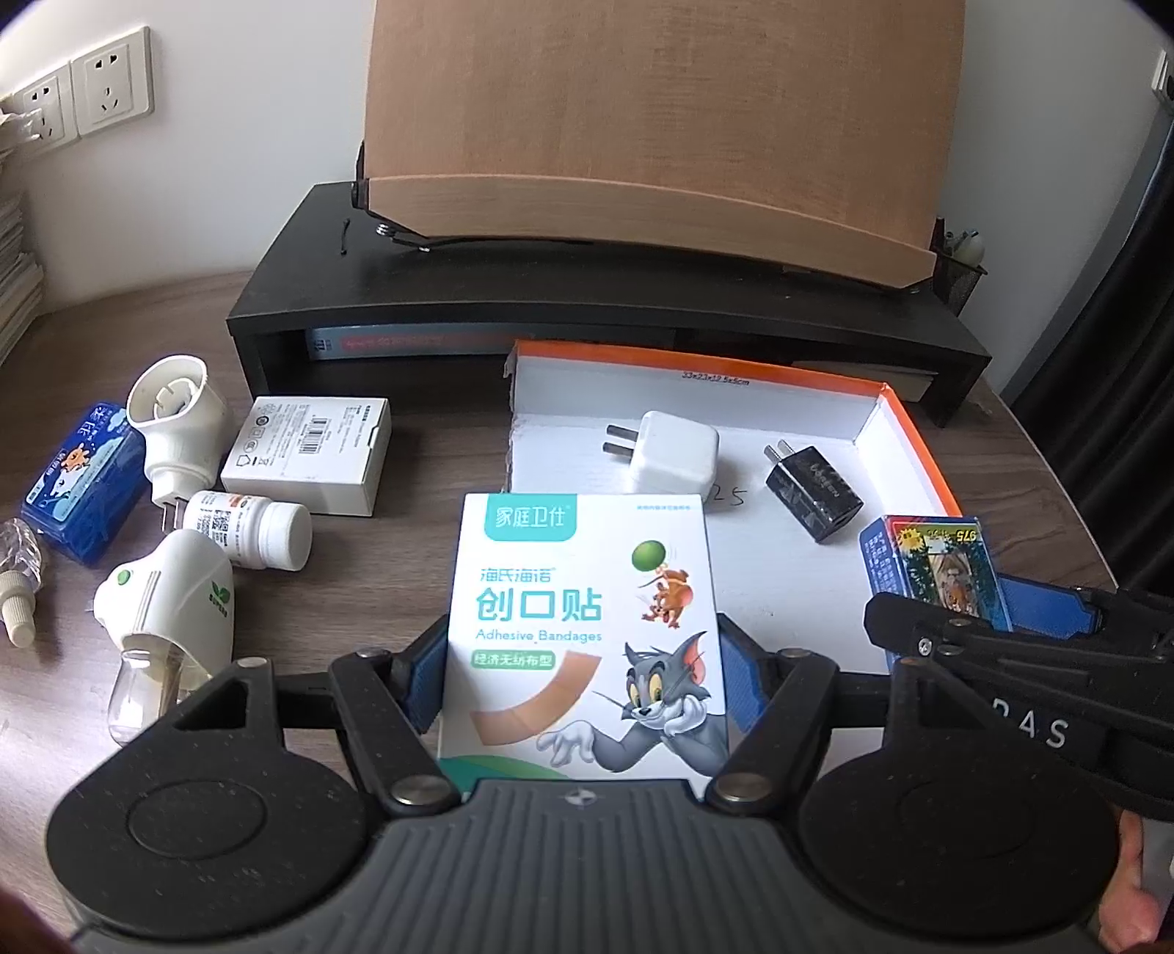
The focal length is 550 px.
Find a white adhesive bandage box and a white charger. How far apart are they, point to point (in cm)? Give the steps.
White adhesive bandage box: at (584, 632), depth ≈ 12.8 cm
White charger: at (672, 463), depth ≈ 25.2 cm
Difference in the image plane ≈ 6.4 cm
Depth difference = 25.2 - 12.8 = 12.4 cm
Straight-line distance = sqrt(difference in the image plane^2 + depth difference^2) = sqrt(6.4^2 + 12.4^2) = 14.0 cm
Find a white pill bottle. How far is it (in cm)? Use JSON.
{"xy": [250, 529], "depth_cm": 19.7}
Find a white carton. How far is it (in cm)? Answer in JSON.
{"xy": [309, 452], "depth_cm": 23.0}
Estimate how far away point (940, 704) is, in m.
0.077
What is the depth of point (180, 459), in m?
0.205
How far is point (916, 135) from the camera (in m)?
0.263
